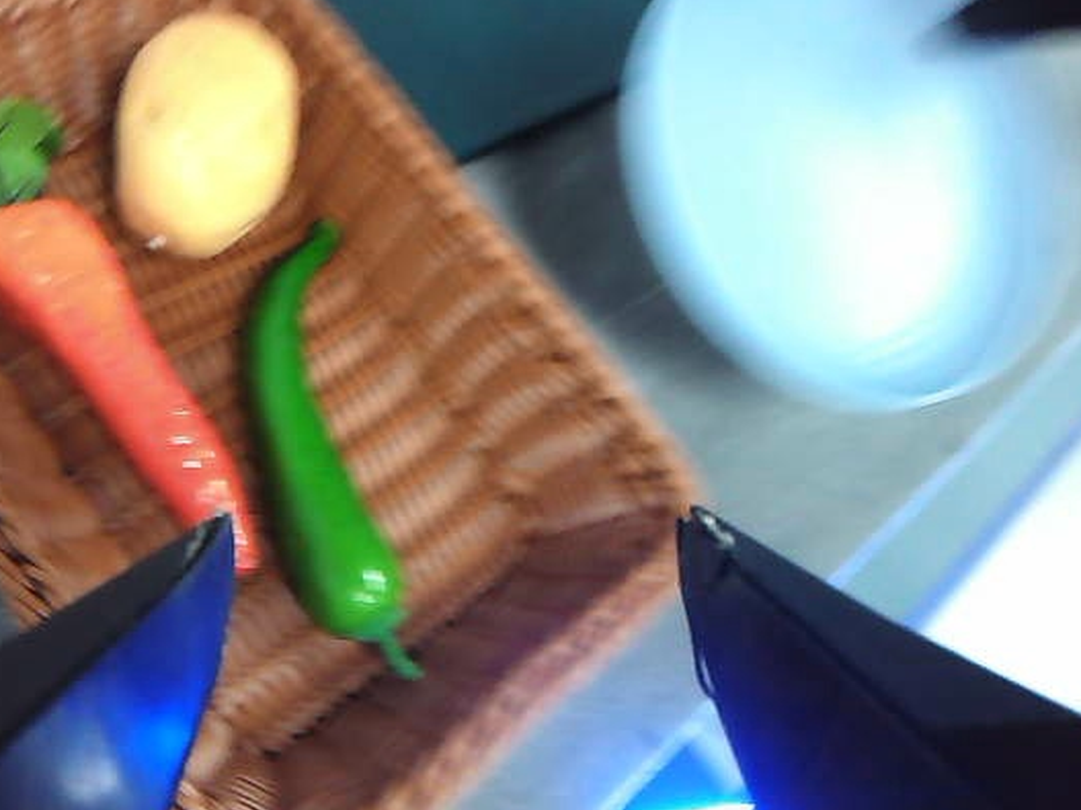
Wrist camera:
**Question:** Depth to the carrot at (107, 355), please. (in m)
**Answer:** 0.291 meters.

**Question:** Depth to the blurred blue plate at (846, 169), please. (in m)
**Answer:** 0.388 meters.

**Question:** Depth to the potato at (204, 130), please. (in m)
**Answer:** 0.310 meters.

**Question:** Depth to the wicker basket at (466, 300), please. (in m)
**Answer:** 0.343 meters.

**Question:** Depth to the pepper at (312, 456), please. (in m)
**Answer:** 0.299 meters.

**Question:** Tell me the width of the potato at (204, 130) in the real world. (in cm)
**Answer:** Probably around 6.3 centimeters.

